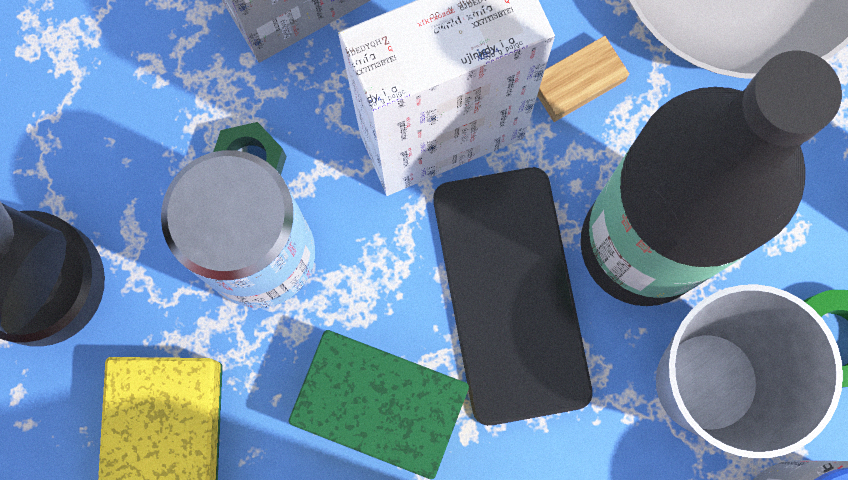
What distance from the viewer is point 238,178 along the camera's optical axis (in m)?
0.59

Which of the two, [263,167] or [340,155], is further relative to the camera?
[340,155]

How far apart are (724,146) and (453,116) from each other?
0.18m

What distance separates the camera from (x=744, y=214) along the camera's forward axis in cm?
49.4

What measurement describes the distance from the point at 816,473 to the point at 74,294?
1.341 feet

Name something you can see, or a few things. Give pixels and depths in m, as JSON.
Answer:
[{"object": "box", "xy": [444, 82], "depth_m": 0.541}, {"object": "block", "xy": [581, 78], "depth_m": 0.711}]

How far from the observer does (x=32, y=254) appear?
1.930ft

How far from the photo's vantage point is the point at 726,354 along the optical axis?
2.275 feet

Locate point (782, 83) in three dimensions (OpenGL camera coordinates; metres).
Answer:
(0.124, 0.054, -0.414)

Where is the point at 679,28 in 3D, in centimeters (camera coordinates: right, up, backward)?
(15.5, 12.8, -72.2)

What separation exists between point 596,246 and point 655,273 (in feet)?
0.21

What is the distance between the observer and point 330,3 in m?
0.70

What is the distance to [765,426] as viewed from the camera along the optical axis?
2.110ft

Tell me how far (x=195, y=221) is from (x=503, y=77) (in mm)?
166

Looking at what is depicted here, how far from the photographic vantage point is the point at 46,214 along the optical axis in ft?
2.23

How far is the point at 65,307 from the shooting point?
2.195 feet

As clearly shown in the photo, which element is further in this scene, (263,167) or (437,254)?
(437,254)

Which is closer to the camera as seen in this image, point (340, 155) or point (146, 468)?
point (146, 468)
